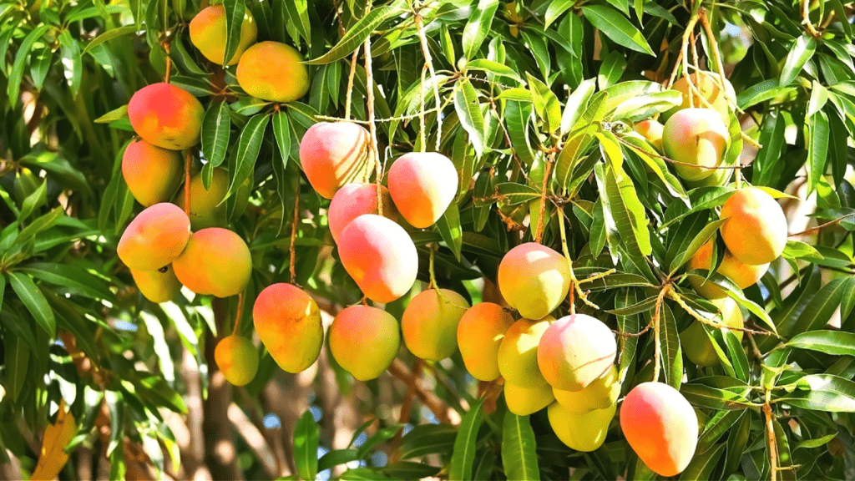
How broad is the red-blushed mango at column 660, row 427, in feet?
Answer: 0.3
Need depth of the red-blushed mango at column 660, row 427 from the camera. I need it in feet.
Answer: 4.8
